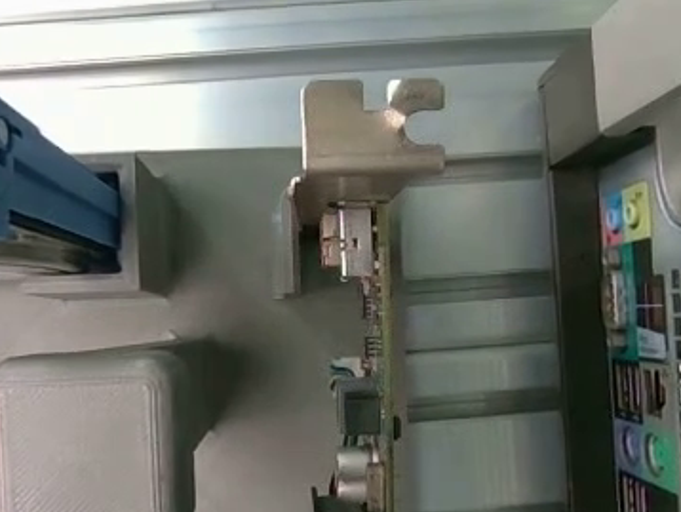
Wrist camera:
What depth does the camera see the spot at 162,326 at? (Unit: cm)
approximately 24.4 cm
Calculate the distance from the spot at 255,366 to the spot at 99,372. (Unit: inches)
approximately 5.5 in
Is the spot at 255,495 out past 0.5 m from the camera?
no
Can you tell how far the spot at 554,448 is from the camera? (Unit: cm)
approximately 25.2 cm
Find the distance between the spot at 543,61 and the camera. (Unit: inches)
approximately 10.3 in
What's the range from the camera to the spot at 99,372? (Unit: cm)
approximately 10.5 cm
